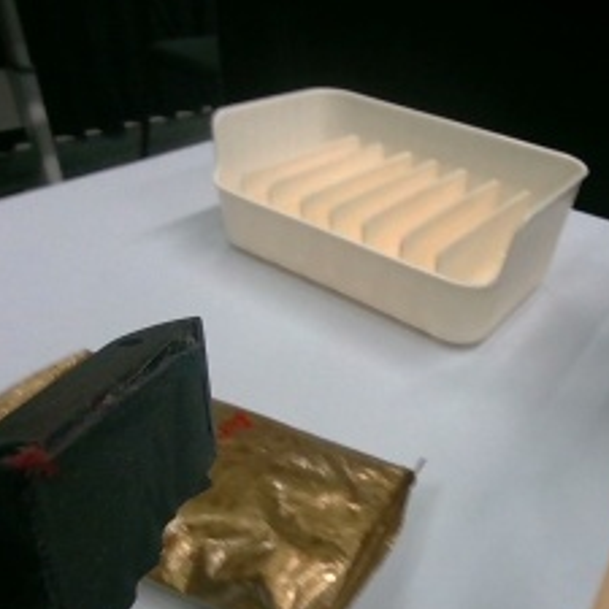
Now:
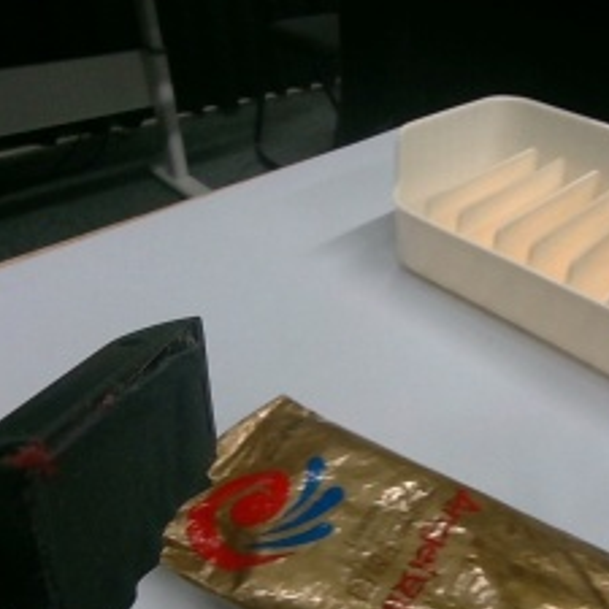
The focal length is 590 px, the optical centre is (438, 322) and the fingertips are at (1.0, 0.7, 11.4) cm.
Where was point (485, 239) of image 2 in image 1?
[294, 209]
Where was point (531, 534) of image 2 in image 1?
[297, 442]
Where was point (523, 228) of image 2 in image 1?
[328, 198]
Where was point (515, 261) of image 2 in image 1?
[316, 225]
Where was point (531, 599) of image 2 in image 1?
[283, 488]
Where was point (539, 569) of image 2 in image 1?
[297, 467]
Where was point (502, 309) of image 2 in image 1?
[316, 274]
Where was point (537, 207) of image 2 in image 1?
[342, 181]
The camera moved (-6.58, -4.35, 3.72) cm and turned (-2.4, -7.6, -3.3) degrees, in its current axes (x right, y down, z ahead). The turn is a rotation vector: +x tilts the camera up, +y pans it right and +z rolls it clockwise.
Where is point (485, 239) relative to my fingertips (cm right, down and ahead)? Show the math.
In image 1: (294, 209)
Lens distortion: small
Without the rotation = (294, 209) rotated by (2.4, 7.6, 3.3) degrees = (381, 180)
Disparity in x = 381 - 485 = -104 px
Pixels from centre = 381 - 438 = -57 px
Depth = (focal length × move right - pixels from centre × move ahead) / disparity = (590 × (-6.58) - (-57) × 3.72) / (-104) = (-3882.2 - (-212.04)) / (-104) = -3670.16 / (-104) = 35.3 cm
Right of the camera = (x - centre x) × depth / focal length = (485 - 438) × 35.3 / 590 = 2.8 cm
Down from the camera = (y - centre y) × depth / focal length = (239 - 322) × 35.3 / 590 = -5.0 cm
Offset = (right, down, depth) - fingertips = (2.8, -5.0, 35.3) - (1.0, 0.7, 11.4) = (1.8, -5.7, 23.9) cm
Is that point where the fingertips would close? no
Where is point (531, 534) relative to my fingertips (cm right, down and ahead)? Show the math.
In image 1: (297, 442)
Lens distortion: small
Without the rotation = (297, 442) rotated by (2.4, 7.6, 3.3) degrees = (373, 408)
Disparity in x = 373 - 531 = -158 px
Pixels from centre = 373 - 438 = -65 px
Depth = (focal length × move right - pixels from centre × move ahead) / disparity = (590 × (-6.58) - (-65) × 3.72) / (-158) = (-3882.2 - (-241.8)) / (-158) = -3640.4 / (-158) = 23.0 cm
Right of the camera = (x - centre x) × depth / focal length = (531 - 438) × 23.0 / 590 = 3.6 cm
Down from the camera = (y - centre y) × depth / focal length = (534 - 322) × 23.0 / 590 = 8.3 cm
Offset = (right, down, depth) - fingertips = (3.6, 8.3, 23.0) - (1.0, 0.7, 11.4) = (2.6, 7.6, 11.6) cm
Is that point where the fingertips would close? no
